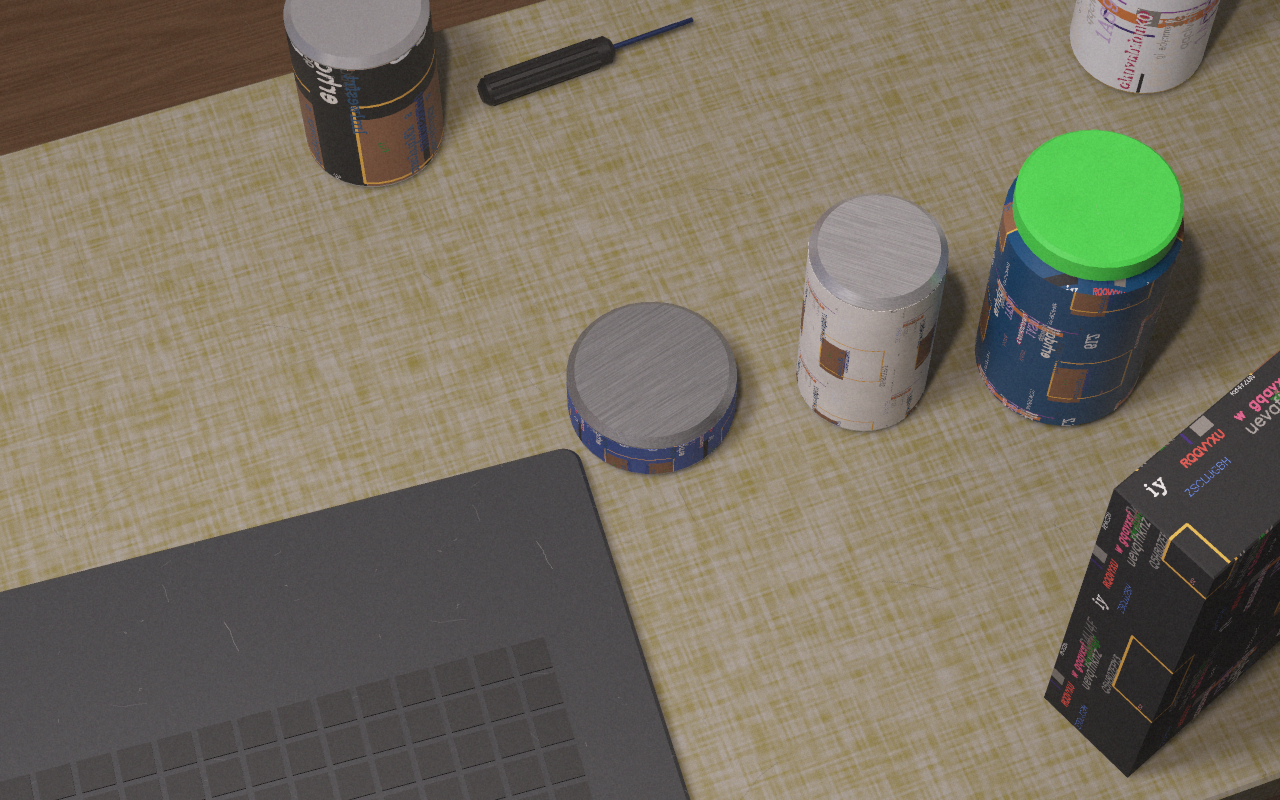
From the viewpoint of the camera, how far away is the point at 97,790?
1171mm

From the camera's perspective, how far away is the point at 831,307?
1191 mm

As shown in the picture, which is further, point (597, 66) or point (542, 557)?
point (597, 66)

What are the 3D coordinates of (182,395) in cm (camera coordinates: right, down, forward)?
(-23.3, -0.2, 129.1)

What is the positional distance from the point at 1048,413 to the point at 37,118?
1.355 m

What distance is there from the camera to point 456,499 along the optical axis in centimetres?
124.7

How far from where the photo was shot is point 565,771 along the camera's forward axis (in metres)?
1.174

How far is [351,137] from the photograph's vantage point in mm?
1313

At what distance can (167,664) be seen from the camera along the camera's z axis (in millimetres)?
1203

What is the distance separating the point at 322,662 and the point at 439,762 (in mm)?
77

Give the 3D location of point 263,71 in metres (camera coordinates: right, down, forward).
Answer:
(-0.353, -0.308, 2.380)

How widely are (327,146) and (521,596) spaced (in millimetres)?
274

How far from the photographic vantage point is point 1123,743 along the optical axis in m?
1.165

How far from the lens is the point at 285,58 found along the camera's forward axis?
7.834ft

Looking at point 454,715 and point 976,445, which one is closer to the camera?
point 454,715

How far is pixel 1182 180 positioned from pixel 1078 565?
24.2cm
